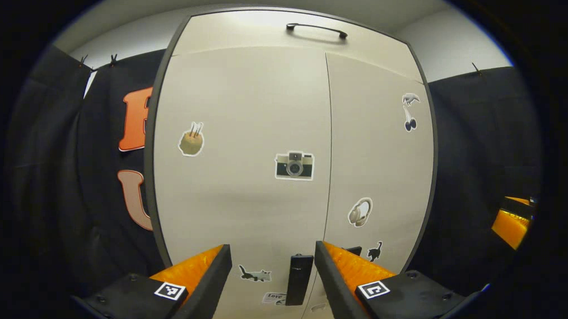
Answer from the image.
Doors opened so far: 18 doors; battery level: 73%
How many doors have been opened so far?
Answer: 18 doors
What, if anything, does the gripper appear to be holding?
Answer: It does not appear to be holding anything.
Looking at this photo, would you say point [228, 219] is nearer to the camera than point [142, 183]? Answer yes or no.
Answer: Yes
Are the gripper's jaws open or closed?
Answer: Open
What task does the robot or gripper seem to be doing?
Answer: Apparently reaching to open a cabinet
